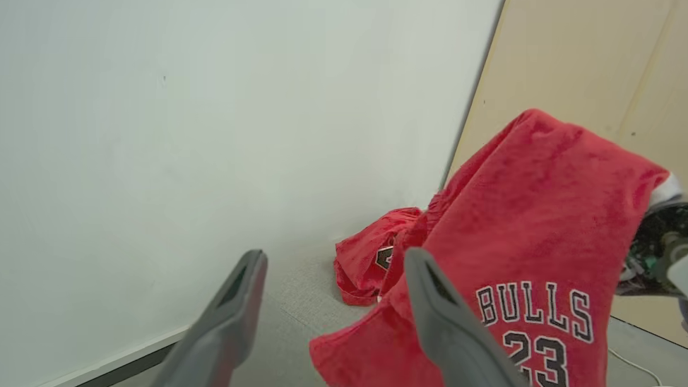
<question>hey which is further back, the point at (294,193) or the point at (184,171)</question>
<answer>the point at (294,193)</answer>
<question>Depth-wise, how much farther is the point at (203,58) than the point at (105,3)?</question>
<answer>around 5.5 inches</answer>
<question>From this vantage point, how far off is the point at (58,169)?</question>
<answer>around 18.7 inches</answer>
